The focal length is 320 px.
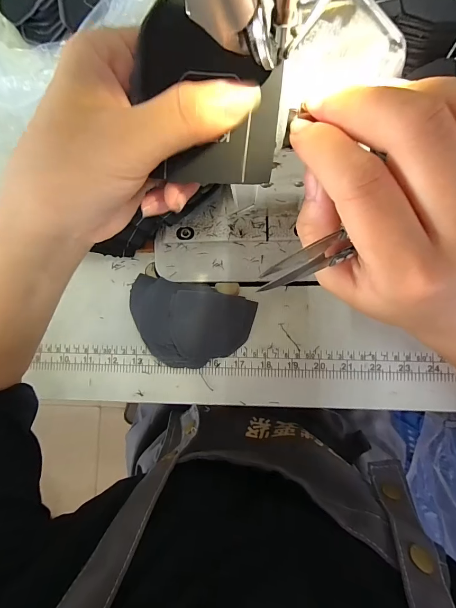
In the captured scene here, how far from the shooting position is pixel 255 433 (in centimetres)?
35.4

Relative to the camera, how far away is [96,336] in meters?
0.323

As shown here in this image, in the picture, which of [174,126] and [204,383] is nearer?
[174,126]

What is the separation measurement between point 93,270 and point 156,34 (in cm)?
24.4

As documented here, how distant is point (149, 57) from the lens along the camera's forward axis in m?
0.126

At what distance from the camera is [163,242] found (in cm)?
31.4

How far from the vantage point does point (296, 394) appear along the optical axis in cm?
30.1

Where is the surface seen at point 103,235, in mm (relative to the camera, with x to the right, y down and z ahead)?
(-62, -34, 158)

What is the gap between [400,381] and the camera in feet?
0.957

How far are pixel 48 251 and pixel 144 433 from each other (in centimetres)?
35.0

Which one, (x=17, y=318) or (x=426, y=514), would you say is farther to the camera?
(x=426, y=514)

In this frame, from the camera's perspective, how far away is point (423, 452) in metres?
0.620

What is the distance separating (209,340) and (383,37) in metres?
0.241

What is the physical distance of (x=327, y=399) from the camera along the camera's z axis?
0.298 m

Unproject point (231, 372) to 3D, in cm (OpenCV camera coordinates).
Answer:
(0.3, 6.7, 30.8)

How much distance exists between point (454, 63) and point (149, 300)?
0.294m

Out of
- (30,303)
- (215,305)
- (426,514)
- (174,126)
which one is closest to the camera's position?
(174,126)

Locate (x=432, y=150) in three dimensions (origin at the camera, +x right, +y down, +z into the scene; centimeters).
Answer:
(6.0, -4.5, 9.3)

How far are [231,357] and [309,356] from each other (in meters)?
0.074

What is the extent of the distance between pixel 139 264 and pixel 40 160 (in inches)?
8.10

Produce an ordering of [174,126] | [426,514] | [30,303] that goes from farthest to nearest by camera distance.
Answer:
1. [426,514]
2. [30,303]
3. [174,126]

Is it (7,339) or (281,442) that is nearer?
(7,339)

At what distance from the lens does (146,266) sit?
0.324m
